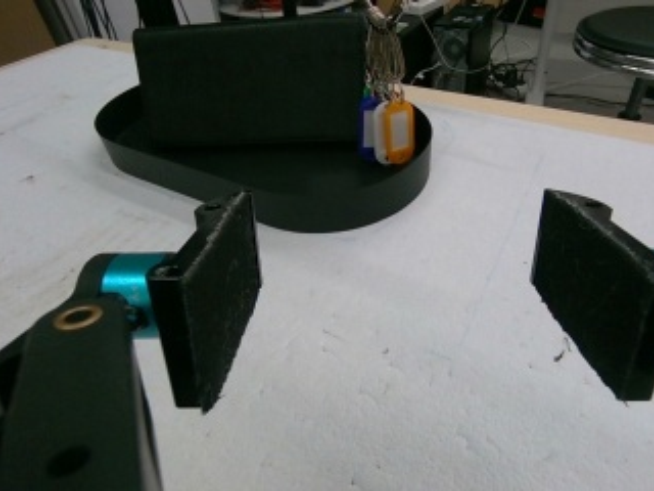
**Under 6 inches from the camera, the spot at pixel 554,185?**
No

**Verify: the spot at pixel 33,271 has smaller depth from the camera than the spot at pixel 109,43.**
Yes

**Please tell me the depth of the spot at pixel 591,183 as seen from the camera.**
11.7 inches

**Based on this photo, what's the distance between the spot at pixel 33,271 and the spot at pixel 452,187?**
11.0 inches

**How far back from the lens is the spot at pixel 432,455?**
7.0 inches

